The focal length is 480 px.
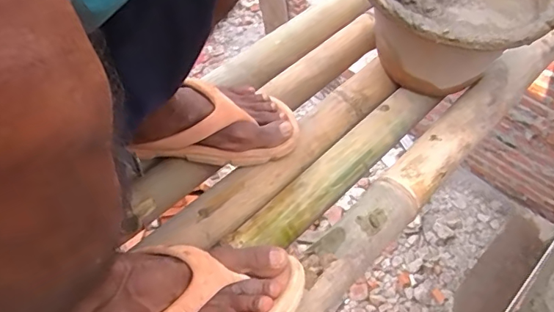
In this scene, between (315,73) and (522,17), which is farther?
(315,73)

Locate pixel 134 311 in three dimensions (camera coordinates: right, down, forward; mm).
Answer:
(-120, 135, 435)

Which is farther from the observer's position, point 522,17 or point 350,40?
point 350,40

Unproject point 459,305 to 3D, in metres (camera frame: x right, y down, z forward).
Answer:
(0.943, 0.762, 2.351)

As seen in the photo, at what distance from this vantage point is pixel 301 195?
0.578m

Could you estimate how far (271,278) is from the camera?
469mm

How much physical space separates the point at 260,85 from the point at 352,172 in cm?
19.8

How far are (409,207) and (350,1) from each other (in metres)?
0.395

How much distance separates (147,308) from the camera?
1.432ft

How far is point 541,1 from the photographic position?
22.15 inches

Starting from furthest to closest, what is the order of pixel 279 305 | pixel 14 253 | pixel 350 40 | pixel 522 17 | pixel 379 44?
pixel 350 40 > pixel 379 44 > pixel 522 17 > pixel 279 305 > pixel 14 253

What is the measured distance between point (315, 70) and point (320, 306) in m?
0.350

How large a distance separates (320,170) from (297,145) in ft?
0.155

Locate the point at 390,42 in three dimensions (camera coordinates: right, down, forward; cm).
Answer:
(15.0, -14.9, 60.9)

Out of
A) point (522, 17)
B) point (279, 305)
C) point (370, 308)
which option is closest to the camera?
point (279, 305)

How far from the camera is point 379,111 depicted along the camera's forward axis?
64.4cm

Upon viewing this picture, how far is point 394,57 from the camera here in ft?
2.023

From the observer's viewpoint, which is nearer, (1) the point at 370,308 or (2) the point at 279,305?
(2) the point at 279,305

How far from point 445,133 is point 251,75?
0.290 metres

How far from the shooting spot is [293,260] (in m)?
0.484

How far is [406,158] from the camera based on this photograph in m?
0.579

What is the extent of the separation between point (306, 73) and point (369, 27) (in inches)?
5.48

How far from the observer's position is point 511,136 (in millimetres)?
2398
